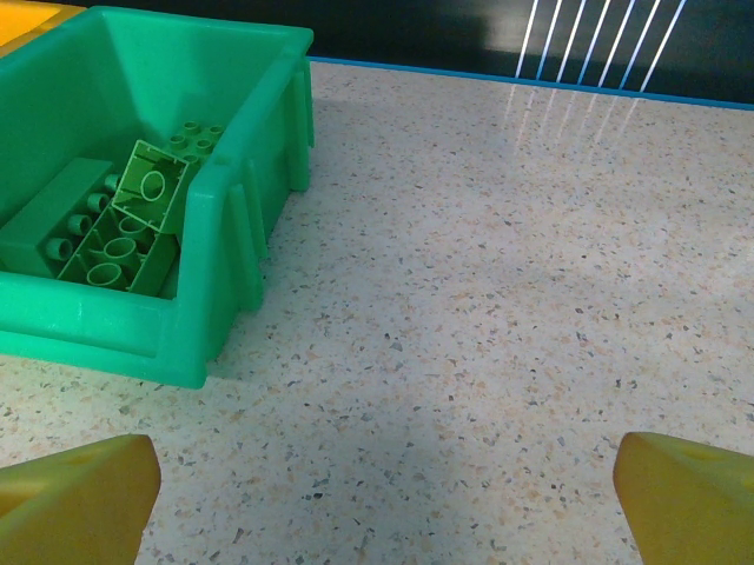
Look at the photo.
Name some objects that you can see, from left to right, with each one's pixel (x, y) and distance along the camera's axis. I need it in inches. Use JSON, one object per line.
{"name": "green toy brick", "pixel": [40, 239], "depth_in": 7.3}
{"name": "green plastic bin", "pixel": [105, 80], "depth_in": 9.6}
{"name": "green toy brick", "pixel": [119, 252], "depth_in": 8.0}
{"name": "green toy brick", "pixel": [152, 187], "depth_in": 7.7}
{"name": "green toy brick", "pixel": [194, 143], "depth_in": 10.3}

